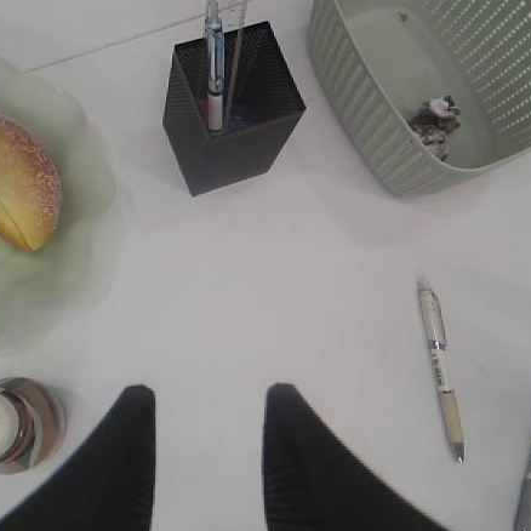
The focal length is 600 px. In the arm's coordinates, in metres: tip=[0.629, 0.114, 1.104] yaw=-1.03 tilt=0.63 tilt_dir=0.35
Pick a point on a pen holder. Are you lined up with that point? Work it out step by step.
Pen holder: pixel (267, 106)
Where the gripper would land, going straight down: (141, 421)
Error right in the image: about 0.086 m
Error up in the image: about 0.238 m
Image right, in the arm's axes = (cos(yaw), sin(yaw)) = (cos(-1.03), sin(-1.03)) = (0.515, -0.857)
Image up, in the arm's axes = (-sin(yaw), cos(yaw)) = (0.857, 0.515)
Move = error right * image right + error up * image up = 0.086 * (0.515, -0.857) + 0.238 * (0.857, 0.515) = (0.248, 0.049) m
Target = tip + move = (0.629, 0.114) + (0.248, 0.049) = (0.877, 0.163) m
Distance to move = sqrt(0.248^2 + 0.049^2) = 0.253 m
Lined up (within 0.02 m)? 0.253 >= 0.02, so no
